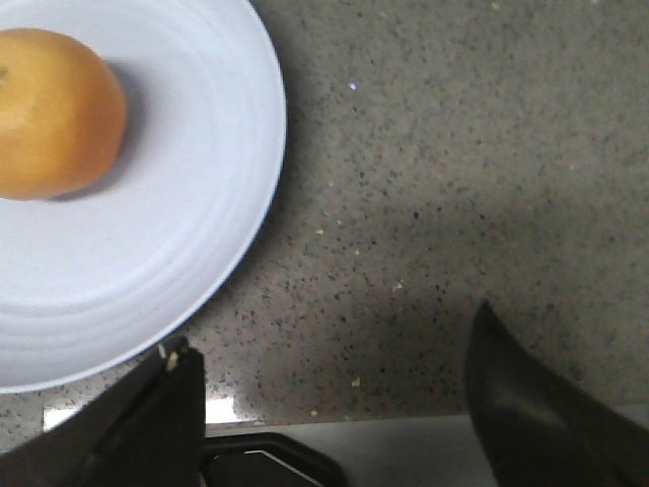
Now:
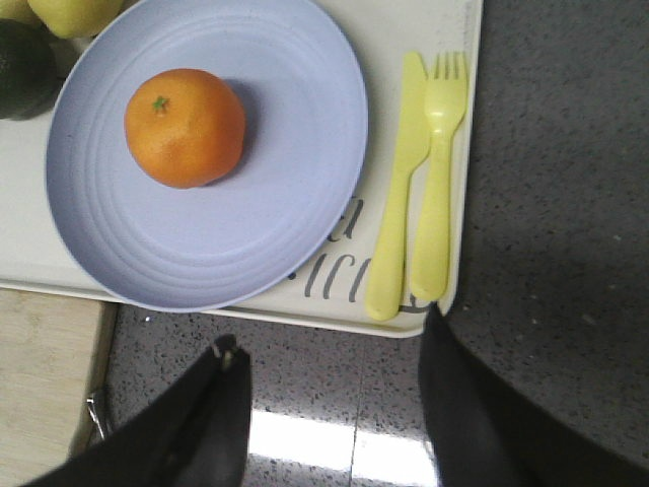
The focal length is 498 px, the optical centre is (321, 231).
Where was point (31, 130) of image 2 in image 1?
out of view
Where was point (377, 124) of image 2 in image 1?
out of view
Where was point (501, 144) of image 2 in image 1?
out of view
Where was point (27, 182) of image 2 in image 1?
out of view
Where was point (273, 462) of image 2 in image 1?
out of view
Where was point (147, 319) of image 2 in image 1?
out of view
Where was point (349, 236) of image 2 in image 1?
out of view
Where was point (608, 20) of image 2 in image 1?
out of view
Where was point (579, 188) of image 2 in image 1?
out of view
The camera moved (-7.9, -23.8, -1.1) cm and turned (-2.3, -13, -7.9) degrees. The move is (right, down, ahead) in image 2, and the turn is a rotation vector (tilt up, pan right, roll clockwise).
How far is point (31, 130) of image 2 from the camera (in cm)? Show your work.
In image 1: out of view, so can't triangulate
Depth by eye ≈ 38.6 cm
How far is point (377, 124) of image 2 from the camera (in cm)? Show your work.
In image 1: out of view, so can't triangulate
Depth by eye ≈ 32.3 cm
